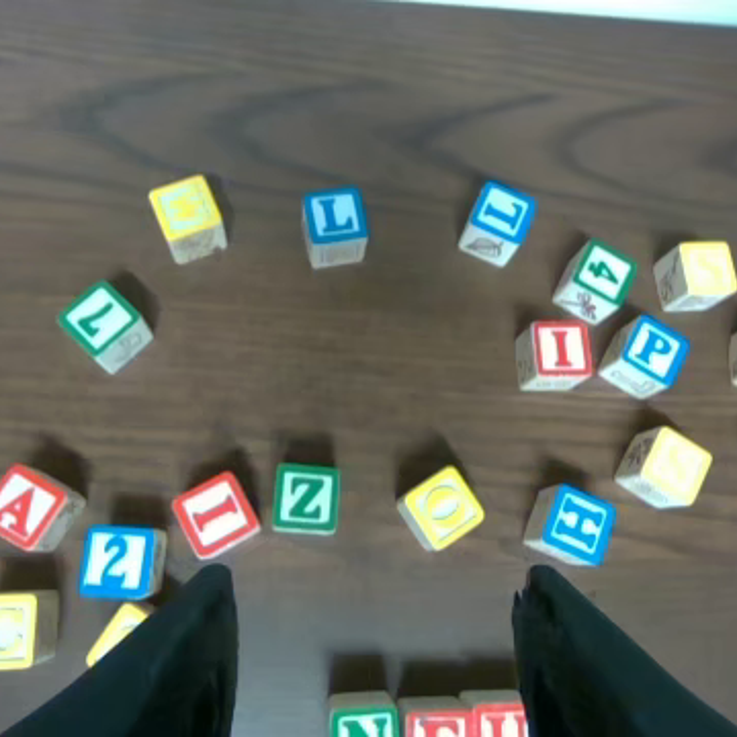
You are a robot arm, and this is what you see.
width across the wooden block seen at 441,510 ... 0.032 metres
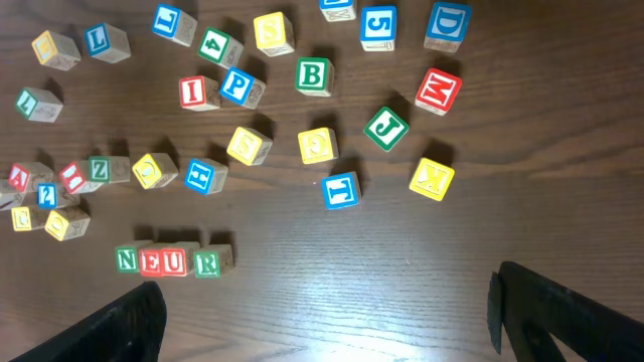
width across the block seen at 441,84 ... 0.030 metres
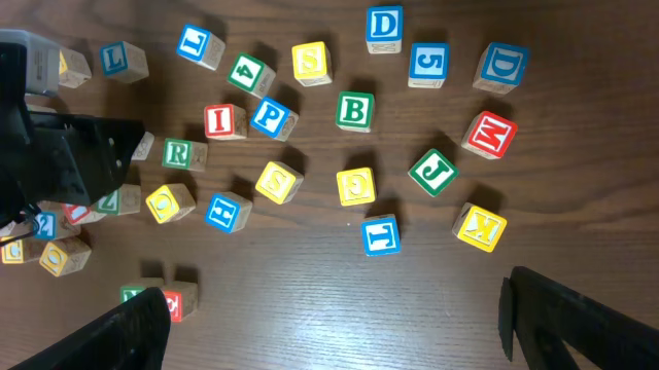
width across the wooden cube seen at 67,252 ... 0.044 metres
